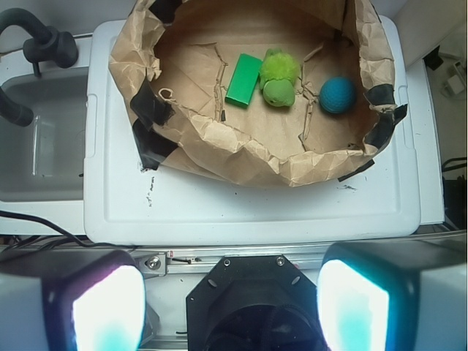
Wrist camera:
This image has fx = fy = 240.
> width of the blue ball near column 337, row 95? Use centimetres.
I'd say 4.0 centimetres.
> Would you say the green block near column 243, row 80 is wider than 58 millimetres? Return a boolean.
False
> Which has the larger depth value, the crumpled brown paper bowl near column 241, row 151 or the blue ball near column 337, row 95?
That would be the blue ball.
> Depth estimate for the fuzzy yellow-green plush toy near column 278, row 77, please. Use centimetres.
Maybe 27.3 centimetres.
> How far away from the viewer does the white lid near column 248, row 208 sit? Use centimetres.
29.0 centimetres, roughly.
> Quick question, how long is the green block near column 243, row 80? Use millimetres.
Roughly 65 millimetres.
